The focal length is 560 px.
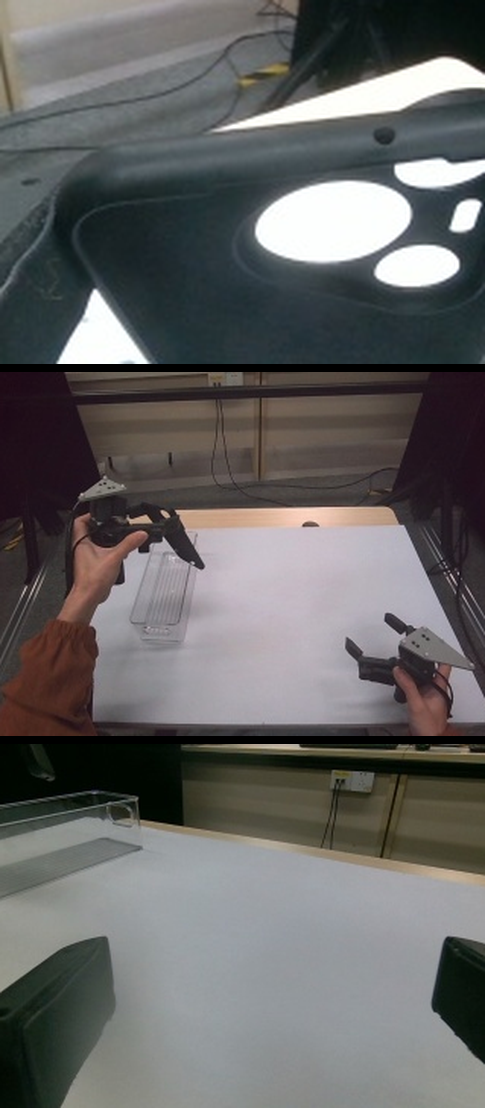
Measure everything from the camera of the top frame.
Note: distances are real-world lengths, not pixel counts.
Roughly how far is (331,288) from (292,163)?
0.101 feet

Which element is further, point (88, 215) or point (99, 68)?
point (99, 68)

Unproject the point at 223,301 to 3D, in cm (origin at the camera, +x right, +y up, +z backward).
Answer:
(-0.3, -2.0, -9.6)

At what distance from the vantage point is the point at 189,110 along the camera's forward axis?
1.72 m

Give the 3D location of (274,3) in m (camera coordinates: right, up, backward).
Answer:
(0.131, 0.720, -2.227)

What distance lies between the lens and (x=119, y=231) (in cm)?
8.4

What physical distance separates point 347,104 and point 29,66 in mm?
1436

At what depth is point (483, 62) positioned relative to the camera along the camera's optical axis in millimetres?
1357

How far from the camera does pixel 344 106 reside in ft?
1.97

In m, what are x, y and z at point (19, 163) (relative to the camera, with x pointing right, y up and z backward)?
(-0.581, 0.049, -1.474)

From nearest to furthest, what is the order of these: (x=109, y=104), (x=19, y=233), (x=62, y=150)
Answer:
(x=19, y=233)
(x=62, y=150)
(x=109, y=104)

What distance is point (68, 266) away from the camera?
88mm

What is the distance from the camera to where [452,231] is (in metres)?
0.09

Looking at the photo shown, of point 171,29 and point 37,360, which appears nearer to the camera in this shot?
point 37,360

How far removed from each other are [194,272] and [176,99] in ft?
5.56

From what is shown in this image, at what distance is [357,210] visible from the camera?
1.496ft

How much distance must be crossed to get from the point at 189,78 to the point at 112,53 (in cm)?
28.8

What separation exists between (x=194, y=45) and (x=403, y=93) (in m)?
1.46

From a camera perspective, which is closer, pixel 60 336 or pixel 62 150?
pixel 60 336

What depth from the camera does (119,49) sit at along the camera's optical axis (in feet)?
6.24

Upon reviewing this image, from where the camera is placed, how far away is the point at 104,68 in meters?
1.82

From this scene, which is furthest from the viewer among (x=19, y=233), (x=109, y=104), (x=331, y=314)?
(x=109, y=104)

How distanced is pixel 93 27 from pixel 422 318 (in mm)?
2046
